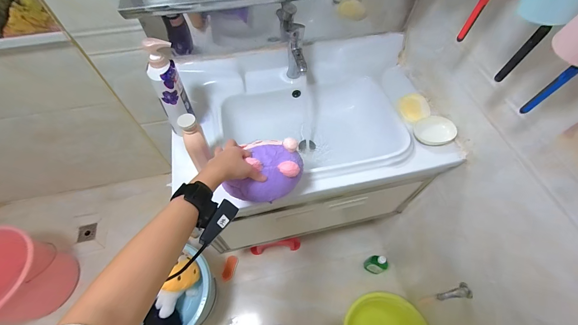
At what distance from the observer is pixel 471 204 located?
743mm

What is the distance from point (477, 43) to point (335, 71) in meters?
0.38

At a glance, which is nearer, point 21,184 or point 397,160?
point 397,160

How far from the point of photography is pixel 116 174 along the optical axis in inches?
51.50

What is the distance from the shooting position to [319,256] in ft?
4.05

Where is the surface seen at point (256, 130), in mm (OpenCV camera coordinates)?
(-105, -105, 827)

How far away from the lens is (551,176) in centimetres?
52.1

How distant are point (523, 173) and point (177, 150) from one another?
85.4 cm

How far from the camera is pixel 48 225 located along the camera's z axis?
4.212 feet

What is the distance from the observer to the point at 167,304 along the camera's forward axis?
86.8 centimetres

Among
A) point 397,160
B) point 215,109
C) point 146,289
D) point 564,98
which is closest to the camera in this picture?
point 146,289

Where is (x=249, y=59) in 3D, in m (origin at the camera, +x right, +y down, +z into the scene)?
(-0.124, -0.324, 0.806)

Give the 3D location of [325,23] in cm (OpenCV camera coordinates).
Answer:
(14.2, -53.4, 98.0)

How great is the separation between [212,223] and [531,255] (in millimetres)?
749

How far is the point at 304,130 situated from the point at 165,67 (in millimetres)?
455

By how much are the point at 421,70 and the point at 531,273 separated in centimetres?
62.8

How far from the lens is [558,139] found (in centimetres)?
49.6

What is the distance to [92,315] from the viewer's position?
228 millimetres

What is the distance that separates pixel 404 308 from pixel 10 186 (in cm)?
187.6

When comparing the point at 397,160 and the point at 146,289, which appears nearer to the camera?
the point at 146,289

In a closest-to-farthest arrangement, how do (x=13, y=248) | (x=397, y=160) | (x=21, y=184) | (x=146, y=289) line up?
(x=146, y=289) < (x=397, y=160) < (x=13, y=248) < (x=21, y=184)

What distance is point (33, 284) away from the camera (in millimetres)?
928
